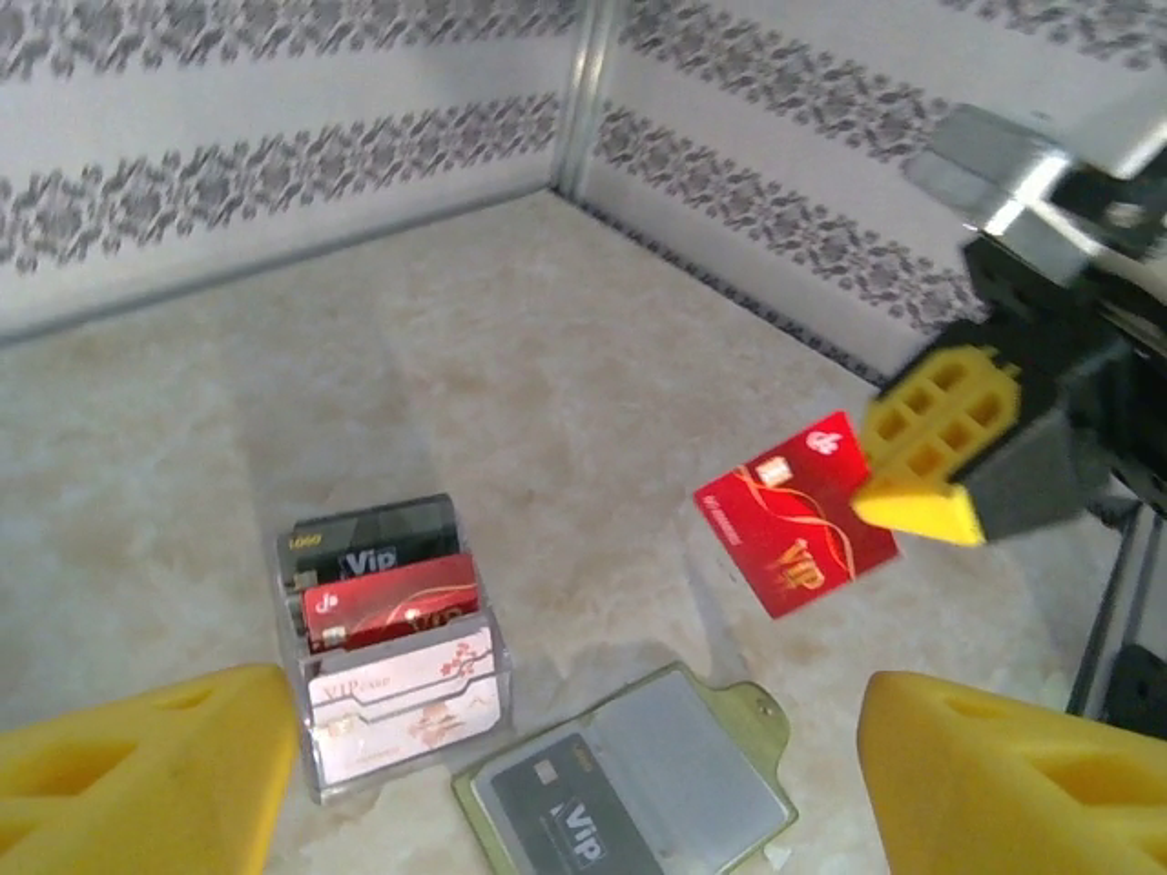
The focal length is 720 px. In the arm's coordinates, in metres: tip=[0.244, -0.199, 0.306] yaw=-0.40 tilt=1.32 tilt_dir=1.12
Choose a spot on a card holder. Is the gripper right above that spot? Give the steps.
Card holder: pixel (693, 739)
Spot straight below the gripper: below the picture
Error right in the picture ≈ 0.124 m
Error up in the picture ≈ 0.145 m
Picture right, in the arm's axes = (cos(yaw), sin(yaw)) = (cos(-0.40), sin(-0.40)) = (0.921, -0.389)
Picture up, in the arm's axes = (-sin(yaw), cos(yaw)) = (0.389, 0.921)
Move = error right × picture right + error up × picture up = 0.124 × (0.921, -0.389) + 0.145 × (0.389, 0.921) = (0.171, 0.085) m
New position = tip + move = (0.244, -0.199) + (0.171, 0.085) = (0.415, -0.114) m
Distance to move = √(0.171² + 0.085²) = 0.191 m
Lined up (within 0.02 m)? 0.191 ≥ 0.02, so no
